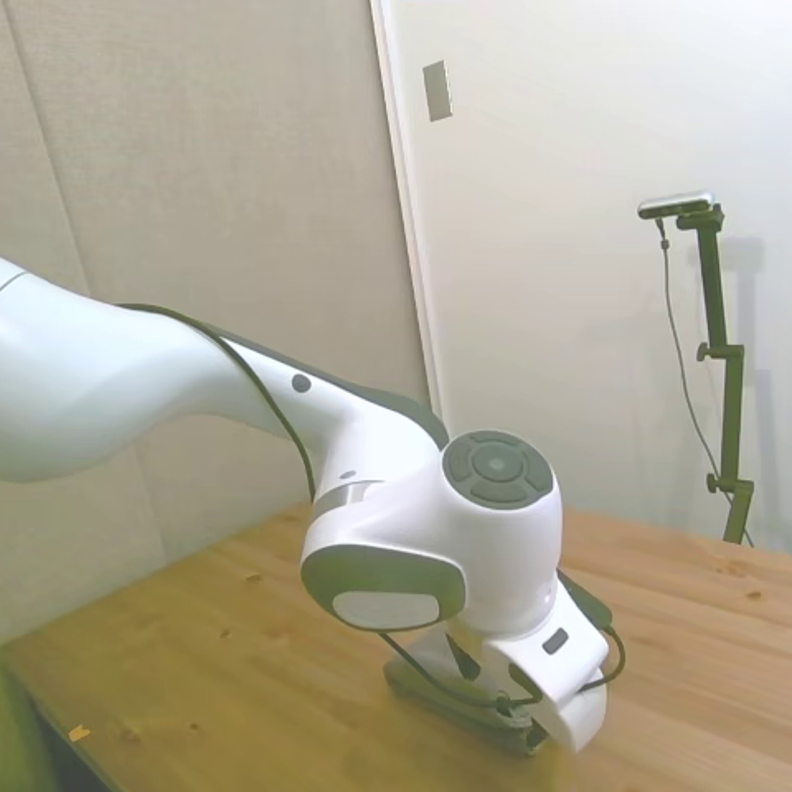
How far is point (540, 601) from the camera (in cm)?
46.3
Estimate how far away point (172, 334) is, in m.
0.40
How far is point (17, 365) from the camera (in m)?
0.32
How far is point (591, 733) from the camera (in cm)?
50.1
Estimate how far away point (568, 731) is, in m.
0.48
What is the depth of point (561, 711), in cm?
46.9
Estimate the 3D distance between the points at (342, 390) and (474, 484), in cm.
15.2
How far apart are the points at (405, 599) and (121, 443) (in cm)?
19.3
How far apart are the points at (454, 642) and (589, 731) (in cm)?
16.2
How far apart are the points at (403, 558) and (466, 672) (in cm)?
28.8
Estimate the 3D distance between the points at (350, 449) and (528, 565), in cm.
15.3
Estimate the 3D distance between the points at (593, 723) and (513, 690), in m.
0.07
